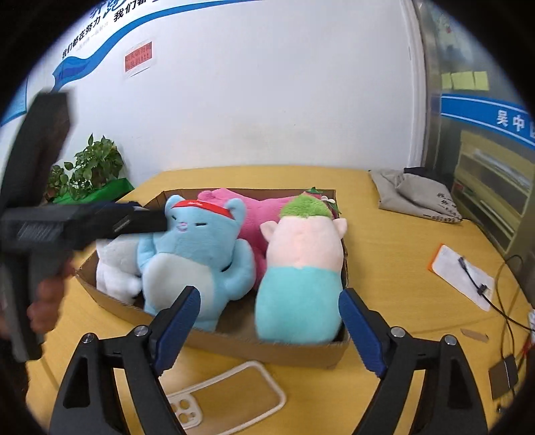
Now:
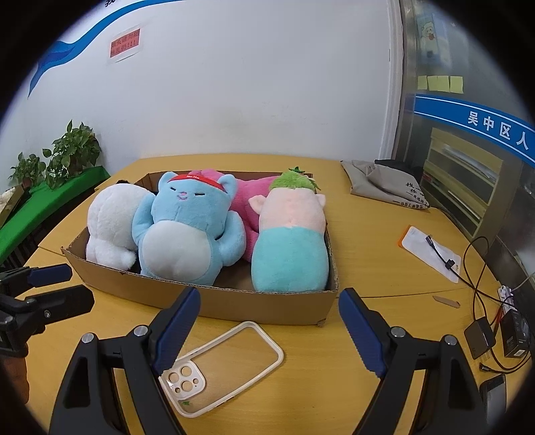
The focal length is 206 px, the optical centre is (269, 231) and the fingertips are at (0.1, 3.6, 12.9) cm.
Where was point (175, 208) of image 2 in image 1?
[175, 240]
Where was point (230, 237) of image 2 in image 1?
[237, 270]
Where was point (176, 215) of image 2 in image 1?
[175, 248]
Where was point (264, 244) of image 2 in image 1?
[269, 286]
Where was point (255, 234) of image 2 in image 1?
[264, 268]
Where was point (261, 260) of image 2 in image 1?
[265, 305]
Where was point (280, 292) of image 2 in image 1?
[282, 343]
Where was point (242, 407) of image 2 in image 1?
out of view
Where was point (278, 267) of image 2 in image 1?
[282, 314]
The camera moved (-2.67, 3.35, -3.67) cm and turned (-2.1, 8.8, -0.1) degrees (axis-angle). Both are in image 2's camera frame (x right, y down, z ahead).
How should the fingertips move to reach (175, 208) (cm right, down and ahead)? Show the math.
Same point in image 1: (175, 240)
Lens distortion: small
With the camera's turn undone = (175, 240) rotated by (2.1, -8.8, 0.1) degrees = (134, 233)
Parallax in x = 134 - 175 = -41 px
Pixels from centre = 134 - 269 = -135 px
Depth = (focal length * move right - pixels from centre * move ahead) / parallax = (206 * (-2.67) - (-135) * (-3.67)) / (-41) = (-550.02 - 495.45) / (-41) = -1045.47 / (-41) = 25.5 cm
Right of the camera: about -12.4 cm
Down from the camera: about -3.1 cm
From the fingertips = (right, down, depth) - fingertips = (-12.4, -3.1, 25.5) - (0.1, 3.6, 12.9) = (-12.5, -6.7, 12.6) cm
If I closed now, would that point be between the fingertips? no
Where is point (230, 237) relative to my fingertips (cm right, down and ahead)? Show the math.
Same point in image 1: (237, 270)
Lens distortion: small
With the camera's turn undone = (237, 270) rotated by (2.1, -8.8, 0.1) degrees = (204, 263)
Parallax in x = 204 - 230 = -26 px
Pixels from centre = 204 - 269 = -65 px
Depth = (focal length * move right - pixels from centre * move ahead) / parallax = (206 * (-2.67) - (-65) * (-3.67)) / (-26) = (-550.02 - 238.55) / (-26) = -788.57 / (-26) = 30.3 cm
Right of the camera = (x - centre x) * depth / focal length = (230 - 269) * 30.3 / 206 = -5.7 cm
Down from the camera = (y - centre y) * depth / focal length = (237 - 231) * 30.3 / 206 = 0.9 cm
From the fingertips = (right, down, depth) - fingertips = (-5.7, 0.9, 30.3) - (0.1, 3.6, 12.9) = (-5.8, -2.7, 17.4) cm
If I closed now, would that point be between the fingertips? no
